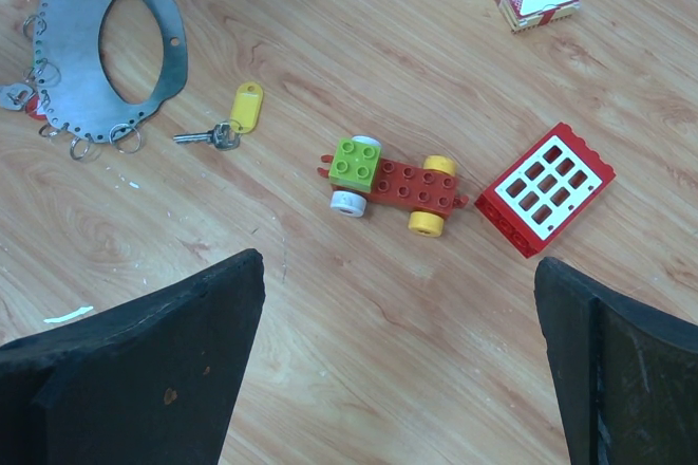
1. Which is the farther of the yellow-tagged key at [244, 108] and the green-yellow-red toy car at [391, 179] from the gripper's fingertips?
yellow-tagged key
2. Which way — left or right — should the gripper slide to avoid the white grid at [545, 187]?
left
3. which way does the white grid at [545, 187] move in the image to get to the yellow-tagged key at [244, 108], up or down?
up
